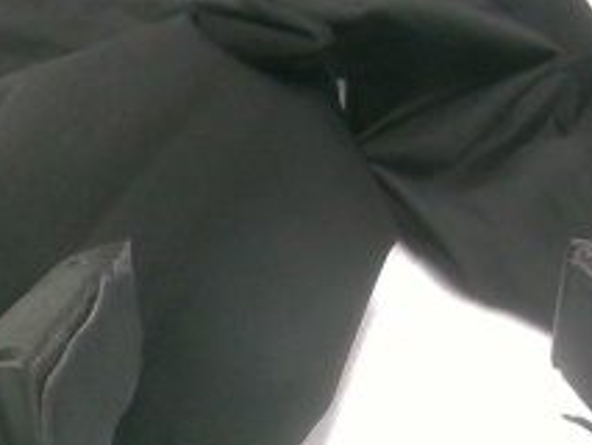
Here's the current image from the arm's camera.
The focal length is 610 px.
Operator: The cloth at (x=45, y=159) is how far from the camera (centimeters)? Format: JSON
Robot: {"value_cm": 12.3}
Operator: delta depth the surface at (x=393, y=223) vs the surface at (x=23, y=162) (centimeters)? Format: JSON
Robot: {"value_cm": 4.1}
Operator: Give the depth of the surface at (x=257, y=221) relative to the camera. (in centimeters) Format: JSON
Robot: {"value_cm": 13.3}
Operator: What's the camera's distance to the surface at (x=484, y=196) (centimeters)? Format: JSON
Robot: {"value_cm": 19.2}
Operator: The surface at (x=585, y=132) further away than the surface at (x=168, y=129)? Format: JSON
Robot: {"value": true}
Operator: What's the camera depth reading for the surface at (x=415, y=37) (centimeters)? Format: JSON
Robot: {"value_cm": 17.3}
